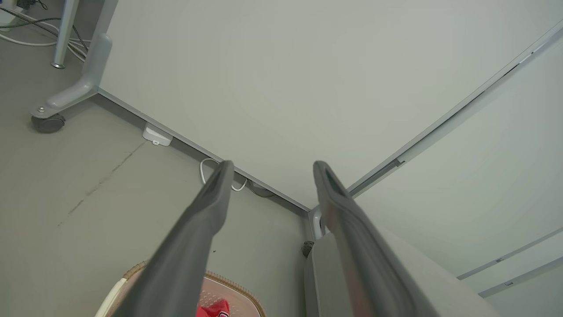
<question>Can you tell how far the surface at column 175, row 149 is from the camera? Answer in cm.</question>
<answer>78.5cm</answer>
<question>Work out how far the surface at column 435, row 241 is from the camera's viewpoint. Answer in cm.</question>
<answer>109.3cm</answer>
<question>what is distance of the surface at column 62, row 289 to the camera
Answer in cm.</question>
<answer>36.5cm</answer>
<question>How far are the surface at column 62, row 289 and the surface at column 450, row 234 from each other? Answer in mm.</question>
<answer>1443mm</answer>
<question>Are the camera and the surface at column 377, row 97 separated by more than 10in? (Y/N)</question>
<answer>Y</answer>
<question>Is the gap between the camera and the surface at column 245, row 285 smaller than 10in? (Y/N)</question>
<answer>N</answer>
